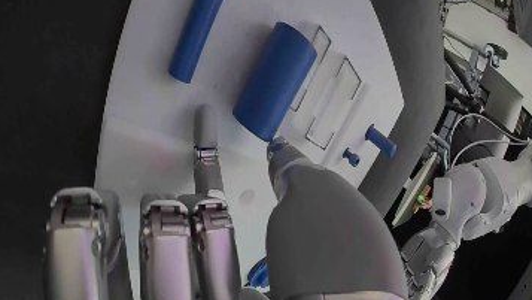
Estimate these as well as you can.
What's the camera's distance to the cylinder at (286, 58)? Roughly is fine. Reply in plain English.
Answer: The camera sees the cylinder at (286, 58) at a depth of 11 centimeters.
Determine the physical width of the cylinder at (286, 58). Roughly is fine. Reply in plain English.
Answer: From the image, the width of the cylinder at (286, 58) is estimated at 3 centimeters.
